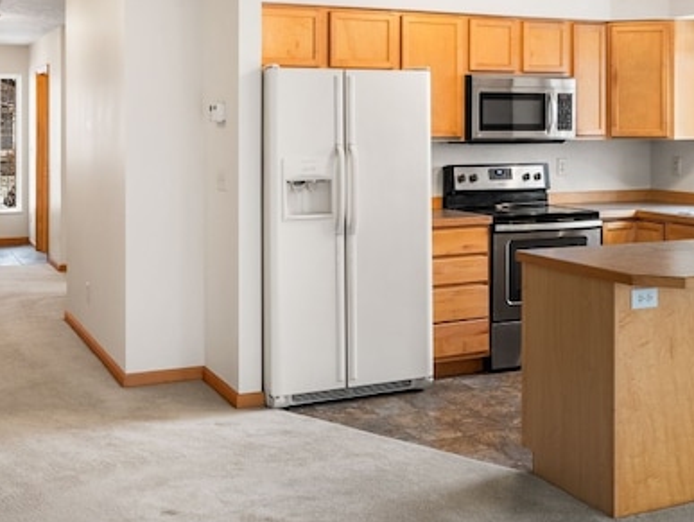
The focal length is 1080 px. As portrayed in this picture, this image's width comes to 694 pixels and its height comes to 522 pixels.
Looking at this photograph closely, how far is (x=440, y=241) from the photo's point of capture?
18.8ft

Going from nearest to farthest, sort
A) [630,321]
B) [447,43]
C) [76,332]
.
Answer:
[630,321]
[447,43]
[76,332]

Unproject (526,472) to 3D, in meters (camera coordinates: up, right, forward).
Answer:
(-0.81, 0.68, 4.10)

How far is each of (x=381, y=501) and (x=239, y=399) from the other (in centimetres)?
157

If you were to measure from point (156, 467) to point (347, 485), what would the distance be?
2.59 feet

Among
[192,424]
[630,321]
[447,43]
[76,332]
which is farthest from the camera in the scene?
[76,332]

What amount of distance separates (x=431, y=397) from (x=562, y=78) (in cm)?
212

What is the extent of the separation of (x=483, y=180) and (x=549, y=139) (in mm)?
459

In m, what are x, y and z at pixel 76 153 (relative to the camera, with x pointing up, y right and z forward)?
(0.70, -1.76, 7.18)

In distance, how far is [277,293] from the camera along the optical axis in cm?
515

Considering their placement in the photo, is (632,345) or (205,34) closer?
(632,345)

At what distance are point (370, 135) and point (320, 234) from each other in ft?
1.77

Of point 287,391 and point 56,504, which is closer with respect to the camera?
point 56,504

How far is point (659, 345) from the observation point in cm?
360

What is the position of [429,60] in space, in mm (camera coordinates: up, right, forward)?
(1106, 455, 5946)

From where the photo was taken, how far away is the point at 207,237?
5.74 m

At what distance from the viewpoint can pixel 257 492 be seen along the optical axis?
3.95 meters

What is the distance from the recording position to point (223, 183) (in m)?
5.44

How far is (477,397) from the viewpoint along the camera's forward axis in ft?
17.7

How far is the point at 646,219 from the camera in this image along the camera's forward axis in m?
6.16

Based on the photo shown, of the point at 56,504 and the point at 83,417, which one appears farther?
the point at 83,417

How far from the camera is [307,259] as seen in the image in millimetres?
5214

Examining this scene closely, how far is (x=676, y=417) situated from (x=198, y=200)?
2974 mm
